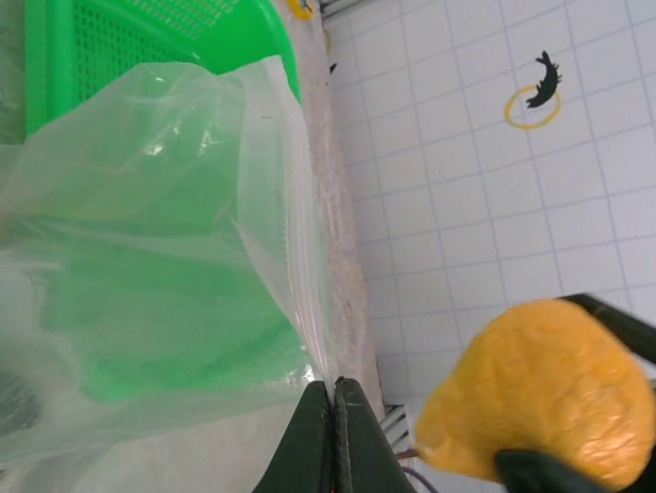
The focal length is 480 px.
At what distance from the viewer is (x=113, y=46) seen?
42.3cm

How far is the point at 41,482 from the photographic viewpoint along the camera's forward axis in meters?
0.294

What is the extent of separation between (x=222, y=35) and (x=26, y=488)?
42.8 cm

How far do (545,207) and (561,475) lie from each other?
0.678 metres

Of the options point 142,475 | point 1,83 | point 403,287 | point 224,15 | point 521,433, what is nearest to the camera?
point 521,433

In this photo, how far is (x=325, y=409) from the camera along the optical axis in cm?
7.9

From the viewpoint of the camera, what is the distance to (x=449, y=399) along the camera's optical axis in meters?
0.135

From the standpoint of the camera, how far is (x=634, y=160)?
0.669 metres

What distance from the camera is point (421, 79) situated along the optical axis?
0.816 m

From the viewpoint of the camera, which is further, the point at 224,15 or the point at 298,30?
the point at 298,30

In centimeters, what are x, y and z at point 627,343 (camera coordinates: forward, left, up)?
(14.0, -8.7, -2.8)

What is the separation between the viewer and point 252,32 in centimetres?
49.7

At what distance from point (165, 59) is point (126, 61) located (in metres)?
0.050

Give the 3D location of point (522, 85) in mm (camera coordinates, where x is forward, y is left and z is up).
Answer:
(739, -301, 248)

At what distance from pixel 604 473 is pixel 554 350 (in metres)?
0.030

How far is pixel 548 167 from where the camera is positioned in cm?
72.3

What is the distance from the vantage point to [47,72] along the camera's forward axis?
0.906 feet

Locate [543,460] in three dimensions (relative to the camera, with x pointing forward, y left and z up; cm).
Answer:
(11.7, -5.2, -5.2)

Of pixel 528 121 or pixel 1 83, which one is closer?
pixel 1 83

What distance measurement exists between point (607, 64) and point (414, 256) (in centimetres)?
40.3

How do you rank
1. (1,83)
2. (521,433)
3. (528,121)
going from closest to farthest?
(521,433) < (1,83) < (528,121)

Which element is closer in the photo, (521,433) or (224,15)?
(521,433)

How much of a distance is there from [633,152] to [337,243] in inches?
17.19
